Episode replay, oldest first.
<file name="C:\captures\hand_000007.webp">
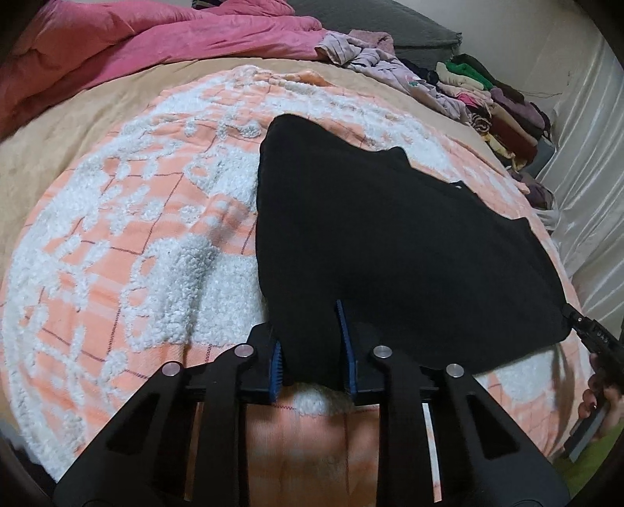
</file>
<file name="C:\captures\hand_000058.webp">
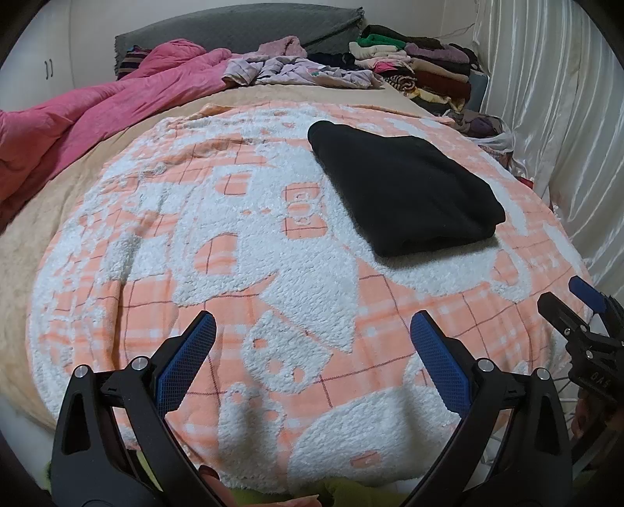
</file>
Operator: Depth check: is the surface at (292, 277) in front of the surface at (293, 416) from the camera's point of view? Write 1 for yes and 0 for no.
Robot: 0
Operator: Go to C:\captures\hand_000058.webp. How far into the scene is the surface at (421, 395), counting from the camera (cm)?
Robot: 14.8
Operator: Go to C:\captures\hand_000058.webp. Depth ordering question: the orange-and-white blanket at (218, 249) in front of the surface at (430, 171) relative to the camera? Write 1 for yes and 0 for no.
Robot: 1
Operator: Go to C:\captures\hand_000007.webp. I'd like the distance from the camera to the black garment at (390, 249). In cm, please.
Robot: 15.3
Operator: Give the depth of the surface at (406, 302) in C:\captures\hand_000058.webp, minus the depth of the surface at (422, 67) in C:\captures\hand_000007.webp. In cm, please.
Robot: -113.8
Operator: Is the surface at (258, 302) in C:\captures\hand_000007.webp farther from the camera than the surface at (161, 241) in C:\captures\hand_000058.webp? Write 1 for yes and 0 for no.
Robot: 0
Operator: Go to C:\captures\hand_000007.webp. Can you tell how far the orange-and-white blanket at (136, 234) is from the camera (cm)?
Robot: 13.5
